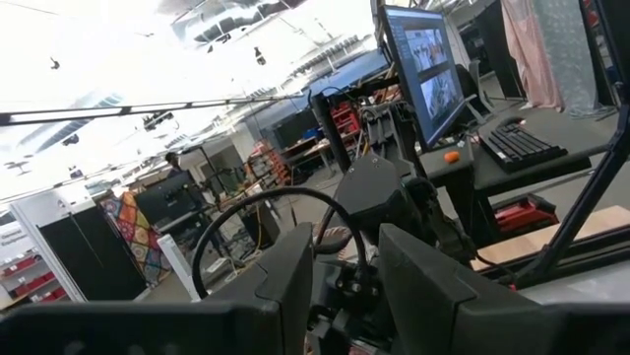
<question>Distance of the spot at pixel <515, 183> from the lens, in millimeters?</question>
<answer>Approx. 916 mm</answer>
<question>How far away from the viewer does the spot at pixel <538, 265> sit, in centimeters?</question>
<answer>Approx. 57.3 cm</answer>
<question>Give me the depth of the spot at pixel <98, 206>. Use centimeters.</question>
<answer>Approx. 441.0 cm</answer>
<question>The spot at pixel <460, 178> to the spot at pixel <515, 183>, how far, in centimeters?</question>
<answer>Approx. 14.8 cm</answer>
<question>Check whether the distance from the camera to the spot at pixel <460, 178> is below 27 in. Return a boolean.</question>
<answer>False</answer>
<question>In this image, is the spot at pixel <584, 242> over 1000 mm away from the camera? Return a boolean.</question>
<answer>False</answer>
